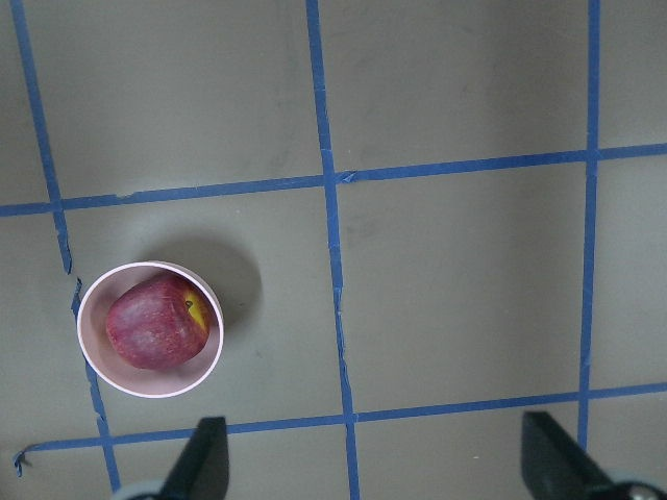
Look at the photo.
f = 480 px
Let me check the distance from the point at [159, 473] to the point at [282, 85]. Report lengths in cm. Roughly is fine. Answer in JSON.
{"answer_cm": 41}
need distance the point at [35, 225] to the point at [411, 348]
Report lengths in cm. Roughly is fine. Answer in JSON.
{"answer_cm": 37}
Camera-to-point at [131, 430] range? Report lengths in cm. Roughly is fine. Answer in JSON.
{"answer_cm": 49}
